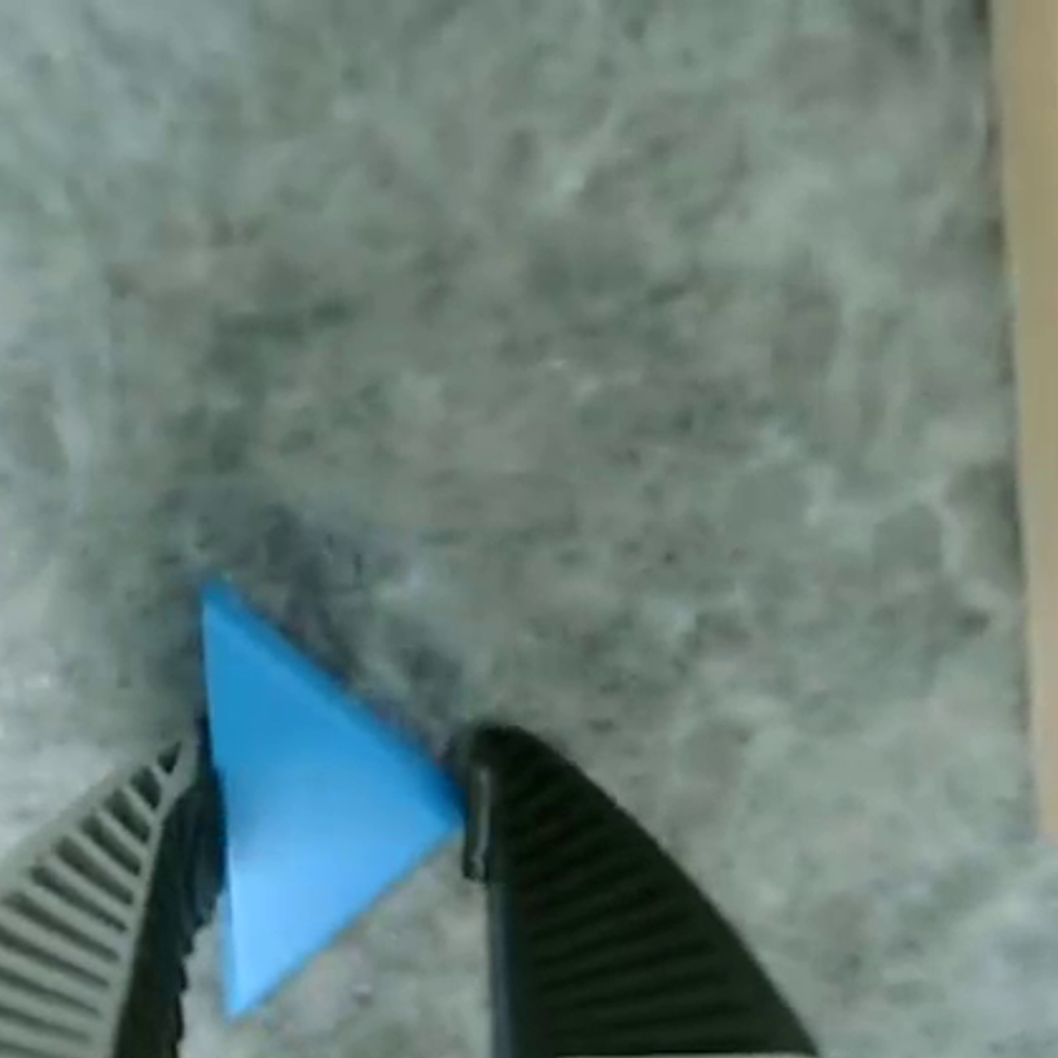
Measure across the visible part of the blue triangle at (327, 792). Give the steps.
Actual span ≈ 2.5 cm
Edge pixels: (222, 799), (453, 785)
Apparent span = sqrt((453 - 222)^2 + (799 - 785)^2) = 231 px
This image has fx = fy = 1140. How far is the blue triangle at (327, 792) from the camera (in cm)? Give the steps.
Distance from the camera = focal length * actual span / apparent span = 1140 * 2.5 / 231 = 12.3 cm
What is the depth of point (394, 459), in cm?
11.0
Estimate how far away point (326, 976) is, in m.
0.136
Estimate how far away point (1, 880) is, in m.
0.099
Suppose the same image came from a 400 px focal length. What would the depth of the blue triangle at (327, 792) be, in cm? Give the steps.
Distance from the camera = focal length * actual span / apparent span = 400 * 2.5 / 231 = 4.3 cm
